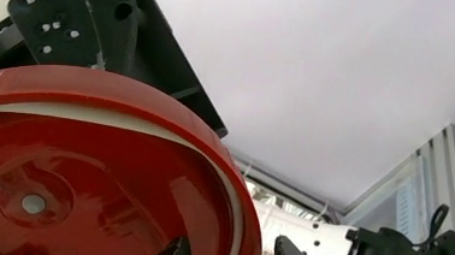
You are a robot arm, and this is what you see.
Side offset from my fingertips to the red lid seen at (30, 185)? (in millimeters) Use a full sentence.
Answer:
The left-right offset of the red lid seen at (30, 185) with respect to the end effector is 57 mm left.
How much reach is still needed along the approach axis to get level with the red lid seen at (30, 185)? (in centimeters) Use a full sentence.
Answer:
In the pointing direction, the distance still to close between the jaws and the red lid seen at (30, 185) is 0.5 cm.
